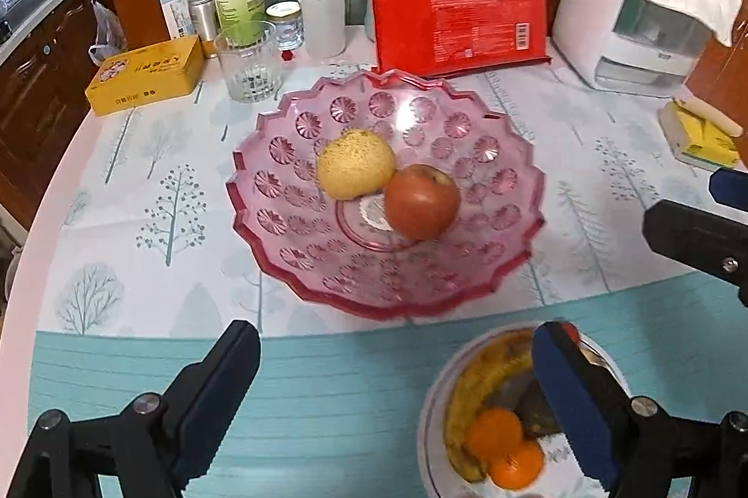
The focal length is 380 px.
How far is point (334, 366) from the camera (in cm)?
29.1
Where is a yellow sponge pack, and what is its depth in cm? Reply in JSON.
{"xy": [700, 132], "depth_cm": 43.0}
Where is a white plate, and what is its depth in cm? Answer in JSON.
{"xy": [433, 454], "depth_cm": 25.5}
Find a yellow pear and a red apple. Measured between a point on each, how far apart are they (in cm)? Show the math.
Yellow pear: pixel (354, 164), depth ≈ 32.8 cm
Red apple: pixel (421, 201), depth ≈ 32.1 cm
Gap in the image plane ≈ 6.6 cm
Depth gap = 32.8 - 32.1 = 0.7 cm
Straight-line distance = sqrt(gap in the image plane^2 + depth gap^2) = sqrt(6.6^2 + 0.7^2) = 6.6 cm
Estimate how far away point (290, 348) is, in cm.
29.6
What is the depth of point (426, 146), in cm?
40.3
